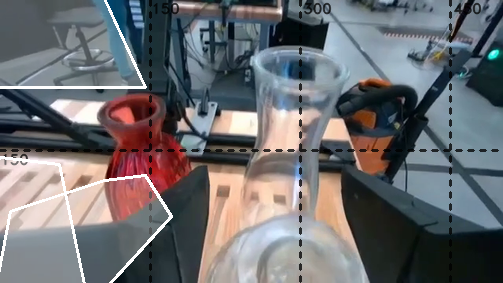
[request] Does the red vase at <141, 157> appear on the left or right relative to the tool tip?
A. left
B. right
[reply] A
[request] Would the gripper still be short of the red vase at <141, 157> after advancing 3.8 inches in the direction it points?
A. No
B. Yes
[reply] A
